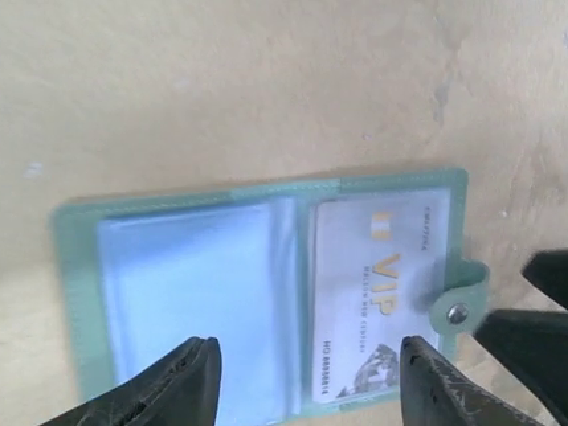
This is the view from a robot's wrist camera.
Query: how far away is the point at (121,324) from the camera in this shot
Result: 8.2 in
Query: Give me the depth of the point at (54,139).
Result: 7.4 in
Query: how far away is the point at (179,267) from the camera in this shot
Result: 8.2 in
